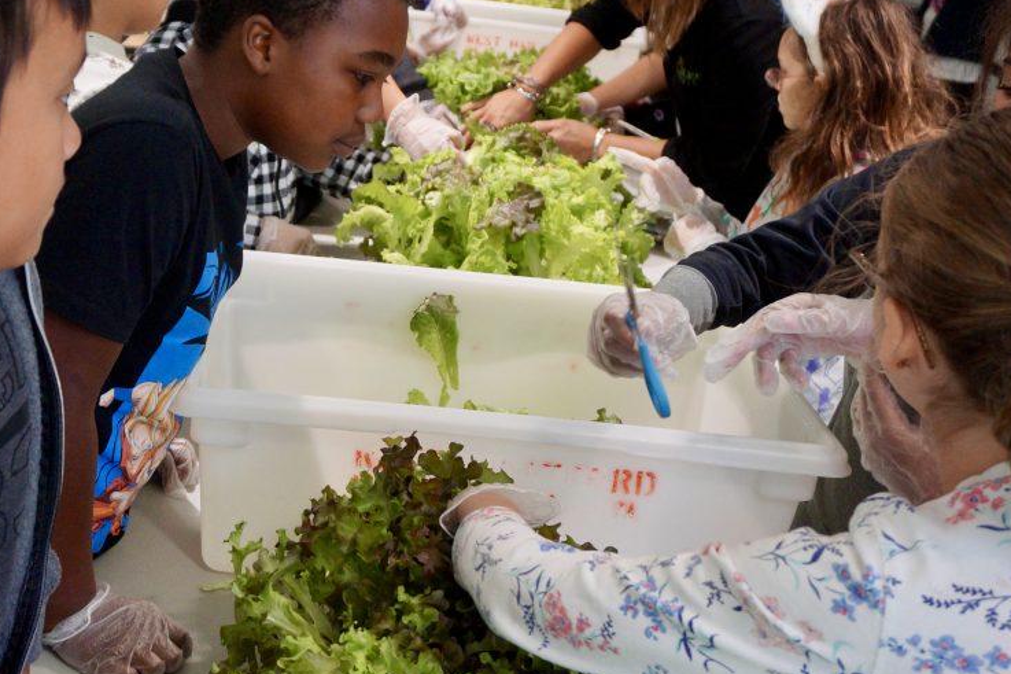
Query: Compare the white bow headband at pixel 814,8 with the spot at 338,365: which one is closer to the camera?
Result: the spot at 338,365
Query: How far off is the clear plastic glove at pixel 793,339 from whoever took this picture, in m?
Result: 1.45 m
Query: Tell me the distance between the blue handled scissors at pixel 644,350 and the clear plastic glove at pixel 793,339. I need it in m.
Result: 0.16 m
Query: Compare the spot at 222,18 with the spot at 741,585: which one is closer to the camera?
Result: the spot at 741,585
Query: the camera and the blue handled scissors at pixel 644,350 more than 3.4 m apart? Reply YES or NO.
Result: NO
